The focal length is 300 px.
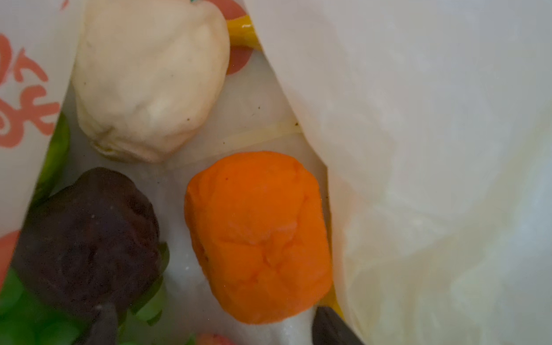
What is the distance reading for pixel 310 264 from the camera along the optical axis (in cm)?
12.5

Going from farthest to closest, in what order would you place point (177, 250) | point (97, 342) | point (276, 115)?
point (276, 115) > point (177, 250) > point (97, 342)

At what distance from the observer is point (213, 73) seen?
0.12m

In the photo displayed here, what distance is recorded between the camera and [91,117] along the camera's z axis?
106mm

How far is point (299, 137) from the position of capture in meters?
0.18

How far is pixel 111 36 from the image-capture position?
0.312 feet

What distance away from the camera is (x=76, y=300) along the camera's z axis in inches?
3.91

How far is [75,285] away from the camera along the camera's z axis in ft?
0.33

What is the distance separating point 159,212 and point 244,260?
62 mm

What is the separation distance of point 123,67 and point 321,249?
0.335 feet

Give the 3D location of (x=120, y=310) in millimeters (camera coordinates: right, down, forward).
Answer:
(-61, 51, 109)

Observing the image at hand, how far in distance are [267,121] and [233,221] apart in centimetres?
7.4

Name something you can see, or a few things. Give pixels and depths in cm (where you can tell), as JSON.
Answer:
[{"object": "orange", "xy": [259, 236], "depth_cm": 12.0}, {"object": "plastic bag", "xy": [444, 103]}]

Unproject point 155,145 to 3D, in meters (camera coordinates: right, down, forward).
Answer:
(-0.050, -0.010, 0.115)

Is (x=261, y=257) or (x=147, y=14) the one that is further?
(x=261, y=257)

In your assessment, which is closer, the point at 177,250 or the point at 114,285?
the point at 114,285

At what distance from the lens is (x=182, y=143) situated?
0.420ft

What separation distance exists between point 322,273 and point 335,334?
4.6 centimetres
